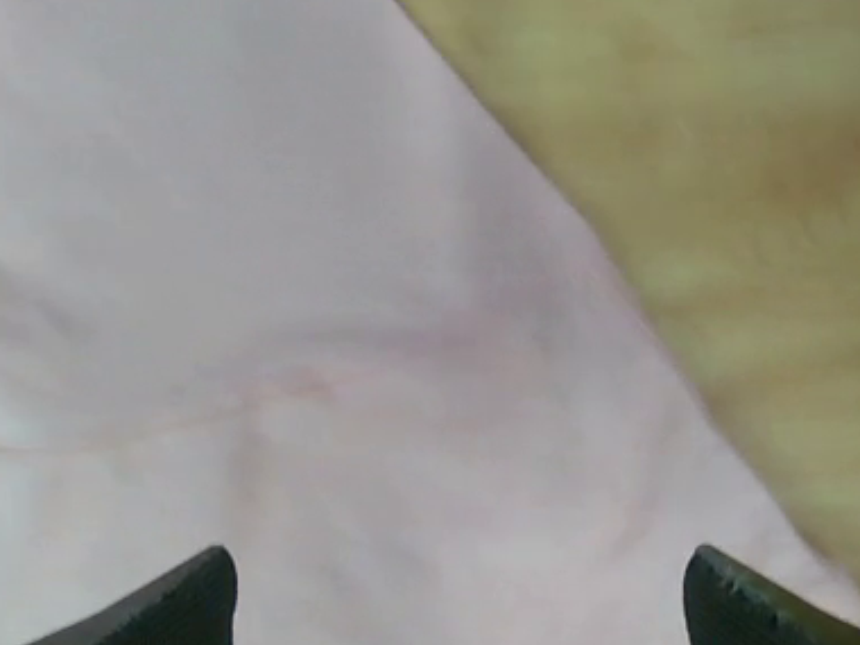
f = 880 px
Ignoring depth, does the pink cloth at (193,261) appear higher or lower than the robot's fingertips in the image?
higher
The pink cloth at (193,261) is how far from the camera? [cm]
25.4 centimetres
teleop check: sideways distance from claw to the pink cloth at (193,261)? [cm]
7.9 centimetres left
